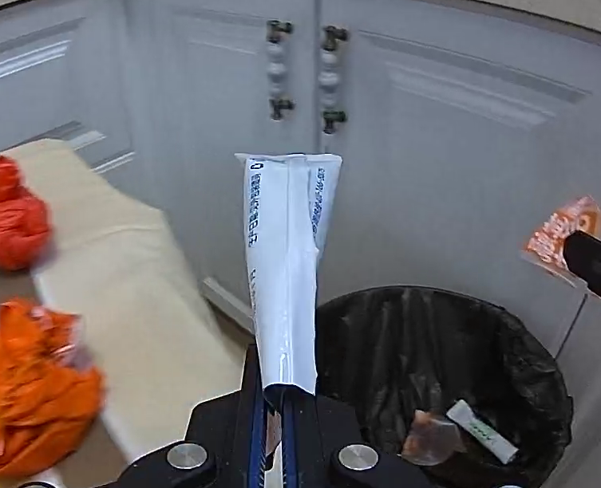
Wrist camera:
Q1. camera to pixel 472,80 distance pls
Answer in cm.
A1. 40 cm

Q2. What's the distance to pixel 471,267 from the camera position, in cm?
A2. 50 cm

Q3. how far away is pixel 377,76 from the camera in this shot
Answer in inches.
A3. 19 in

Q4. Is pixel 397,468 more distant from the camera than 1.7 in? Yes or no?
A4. yes

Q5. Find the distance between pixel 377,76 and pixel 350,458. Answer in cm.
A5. 45 cm

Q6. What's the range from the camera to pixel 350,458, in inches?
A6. 3 in

